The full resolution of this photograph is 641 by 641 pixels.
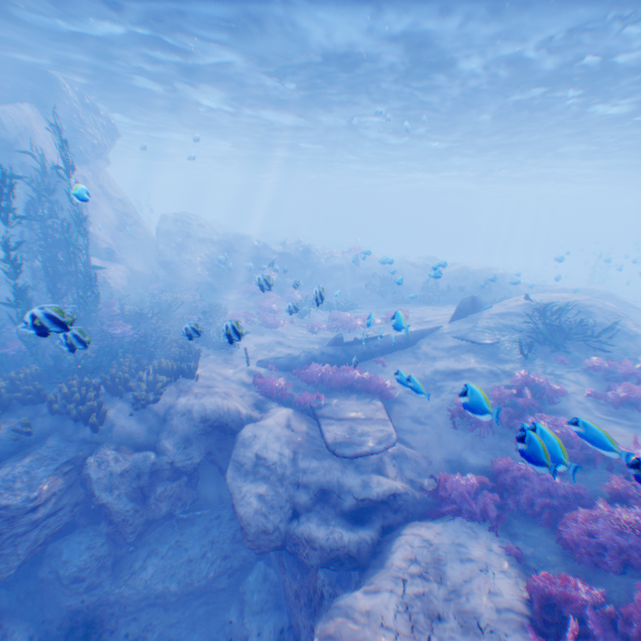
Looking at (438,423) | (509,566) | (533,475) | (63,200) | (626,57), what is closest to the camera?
(509,566)

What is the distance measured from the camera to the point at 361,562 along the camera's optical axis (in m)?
7.30

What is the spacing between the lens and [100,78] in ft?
60.0

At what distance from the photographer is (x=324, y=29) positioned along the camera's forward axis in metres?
12.2

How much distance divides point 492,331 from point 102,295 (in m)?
19.5

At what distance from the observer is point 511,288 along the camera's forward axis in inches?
836

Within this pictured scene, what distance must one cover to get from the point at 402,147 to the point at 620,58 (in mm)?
19575

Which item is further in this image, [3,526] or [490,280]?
[490,280]

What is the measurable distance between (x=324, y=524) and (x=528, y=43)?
18.0 m

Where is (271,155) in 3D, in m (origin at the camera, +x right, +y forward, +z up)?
(-5.99, 39.53, 20.32)

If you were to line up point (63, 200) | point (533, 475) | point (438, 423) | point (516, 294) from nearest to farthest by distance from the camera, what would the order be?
point (533, 475), point (438, 423), point (63, 200), point (516, 294)

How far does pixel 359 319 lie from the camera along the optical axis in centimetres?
1723

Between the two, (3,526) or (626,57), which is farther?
(626,57)

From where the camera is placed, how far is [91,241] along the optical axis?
17.8 meters

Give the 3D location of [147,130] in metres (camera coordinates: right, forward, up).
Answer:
(-16.29, 30.22, 17.90)

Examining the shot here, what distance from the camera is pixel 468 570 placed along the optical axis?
20.7 feet

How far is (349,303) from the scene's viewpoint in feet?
72.8

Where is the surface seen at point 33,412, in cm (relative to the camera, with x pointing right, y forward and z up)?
(-760, 849, -243)

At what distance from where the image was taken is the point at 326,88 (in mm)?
17844

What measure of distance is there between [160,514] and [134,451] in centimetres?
179

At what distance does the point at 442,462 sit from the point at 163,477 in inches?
299

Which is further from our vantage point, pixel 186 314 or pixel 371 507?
pixel 186 314

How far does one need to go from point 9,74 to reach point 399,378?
24.9 metres
